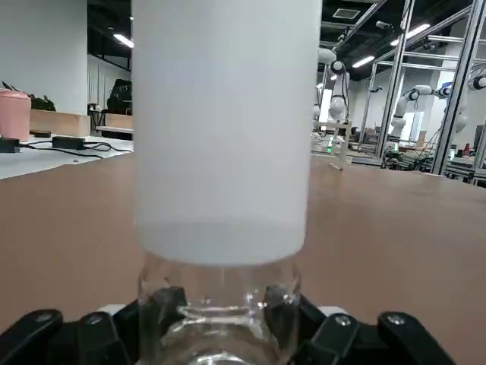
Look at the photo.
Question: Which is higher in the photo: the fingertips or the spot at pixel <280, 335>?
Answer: the fingertips

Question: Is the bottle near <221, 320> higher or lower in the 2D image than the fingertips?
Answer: lower

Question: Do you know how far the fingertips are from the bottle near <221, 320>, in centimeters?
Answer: 6.5 cm

